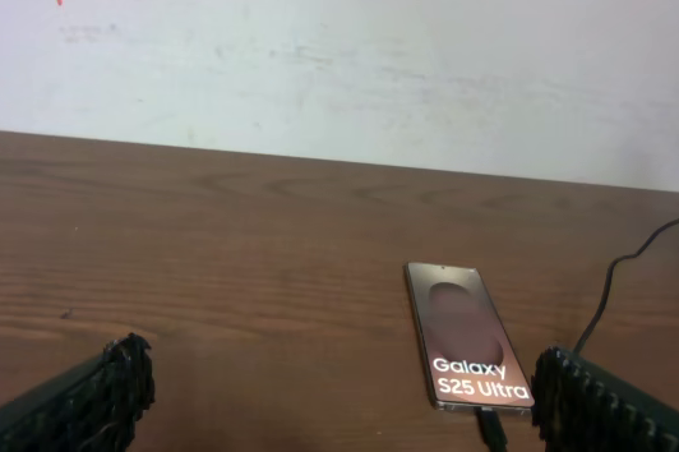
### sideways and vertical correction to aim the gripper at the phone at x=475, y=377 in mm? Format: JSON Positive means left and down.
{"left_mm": -97, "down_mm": 163}

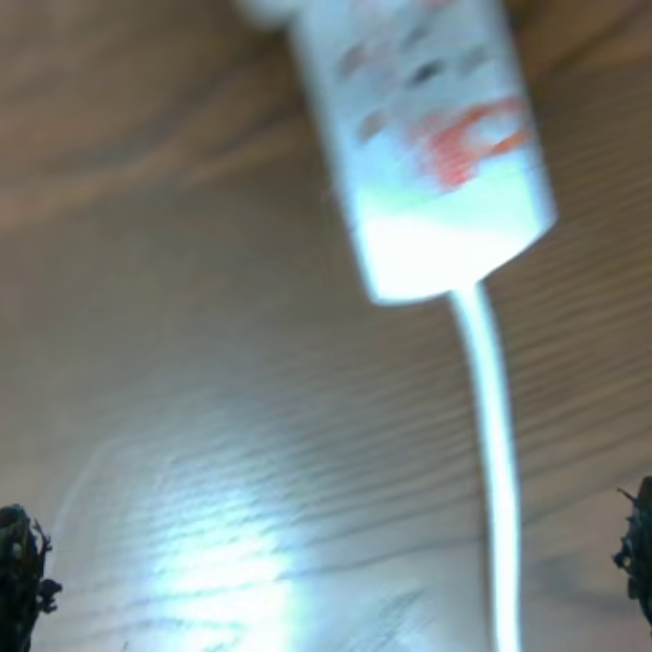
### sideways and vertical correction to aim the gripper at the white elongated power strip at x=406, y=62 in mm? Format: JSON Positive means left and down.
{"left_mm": -29, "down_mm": -69}

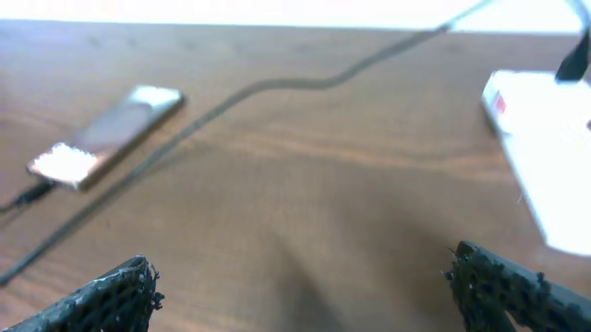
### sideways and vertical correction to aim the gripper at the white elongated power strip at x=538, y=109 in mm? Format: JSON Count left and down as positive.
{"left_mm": -205, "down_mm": -10}

